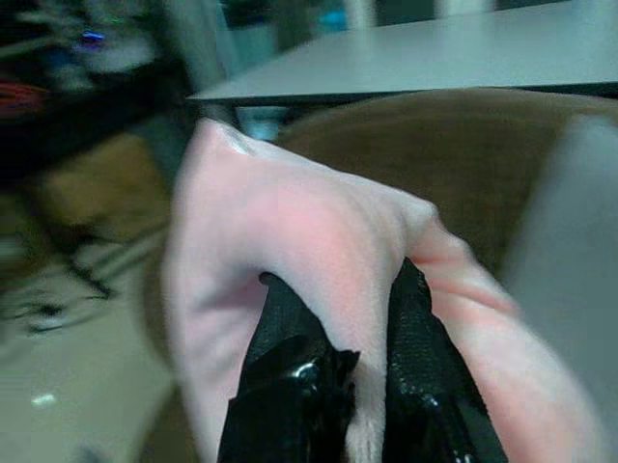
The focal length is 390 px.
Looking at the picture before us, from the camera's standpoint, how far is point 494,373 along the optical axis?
0.098 metres

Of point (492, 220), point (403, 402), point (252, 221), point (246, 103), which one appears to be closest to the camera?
point (403, 402)

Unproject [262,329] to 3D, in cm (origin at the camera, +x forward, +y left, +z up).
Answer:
(6.5, 0.8, -1.6)

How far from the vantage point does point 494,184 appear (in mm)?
487

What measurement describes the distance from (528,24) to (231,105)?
707 mm

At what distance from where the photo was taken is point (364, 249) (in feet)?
0.213

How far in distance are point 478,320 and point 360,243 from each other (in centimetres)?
6.8

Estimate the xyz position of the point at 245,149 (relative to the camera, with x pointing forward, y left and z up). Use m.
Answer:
(0.155, 0.025, 0.032)

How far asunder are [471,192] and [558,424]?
1.480 feet

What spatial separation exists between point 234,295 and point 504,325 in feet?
0.253

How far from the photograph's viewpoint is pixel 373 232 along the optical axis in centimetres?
6.8

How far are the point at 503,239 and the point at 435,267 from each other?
16.05 inches

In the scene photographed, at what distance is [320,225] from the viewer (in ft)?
0.217

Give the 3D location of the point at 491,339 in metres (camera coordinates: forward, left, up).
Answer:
(0.108, -0.050, -0.030)

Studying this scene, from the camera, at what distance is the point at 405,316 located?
6.4cm

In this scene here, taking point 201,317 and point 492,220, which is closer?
point 201,317

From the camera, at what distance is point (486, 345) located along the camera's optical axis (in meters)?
0.106

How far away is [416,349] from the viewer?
0.060 m

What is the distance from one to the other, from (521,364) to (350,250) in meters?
0.067

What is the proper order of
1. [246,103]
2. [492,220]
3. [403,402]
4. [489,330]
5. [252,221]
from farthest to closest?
[246,103] > [492,220] > [489,330] > [252,221] > [403,402]

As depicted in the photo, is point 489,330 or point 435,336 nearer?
point 435,336

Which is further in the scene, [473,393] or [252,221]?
[252,221]

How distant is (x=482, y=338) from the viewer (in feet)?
0.355
